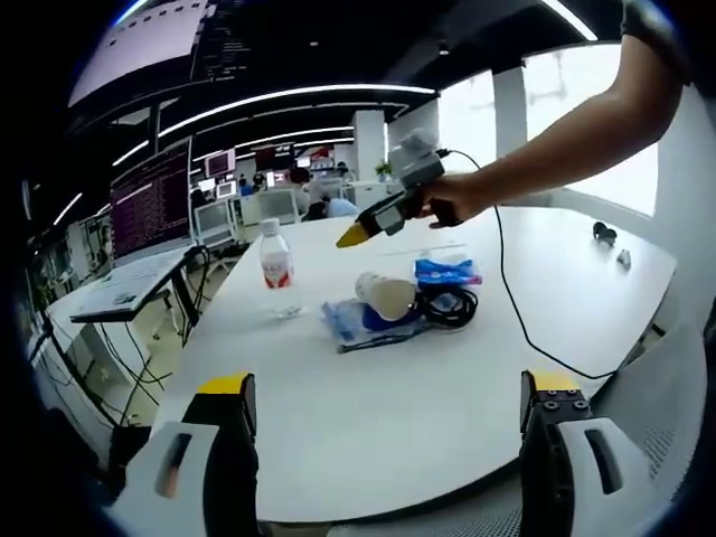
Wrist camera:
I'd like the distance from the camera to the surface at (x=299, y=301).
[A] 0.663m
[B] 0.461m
[B] 0.461m

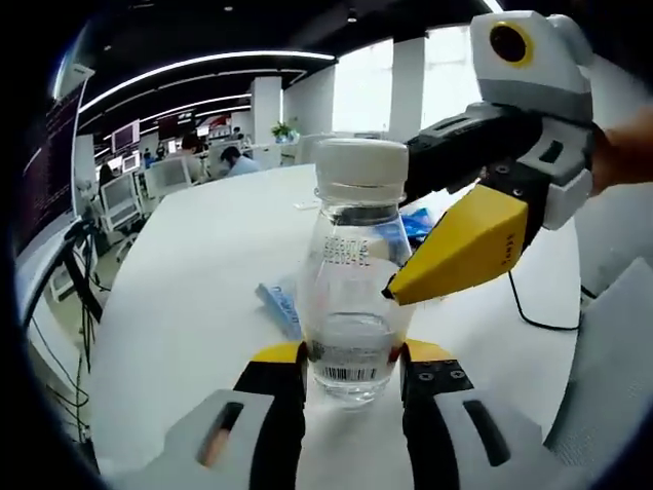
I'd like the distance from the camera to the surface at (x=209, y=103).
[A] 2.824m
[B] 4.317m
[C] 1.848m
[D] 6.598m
[B] 4.317m

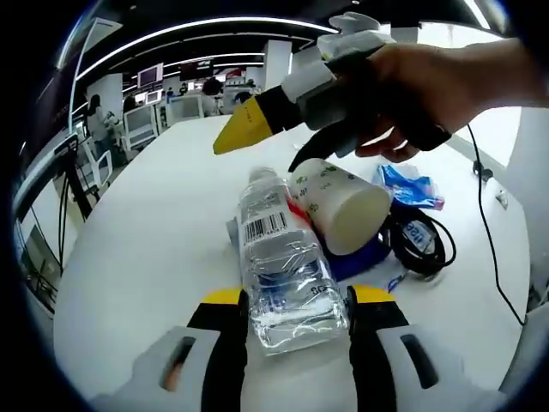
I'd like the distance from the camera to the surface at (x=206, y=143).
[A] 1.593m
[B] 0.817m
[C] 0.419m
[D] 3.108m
[C] 0.419m

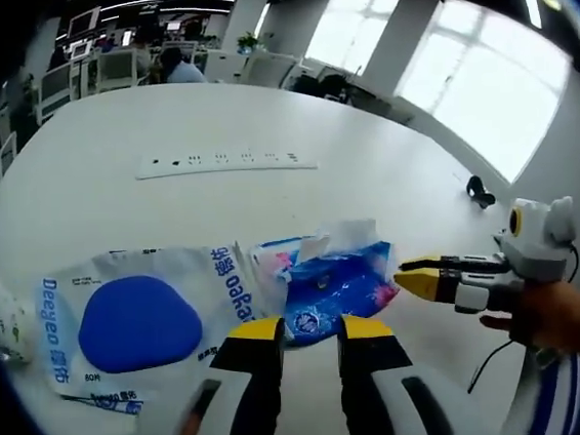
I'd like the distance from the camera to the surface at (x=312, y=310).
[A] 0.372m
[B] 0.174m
[B] 0.174m

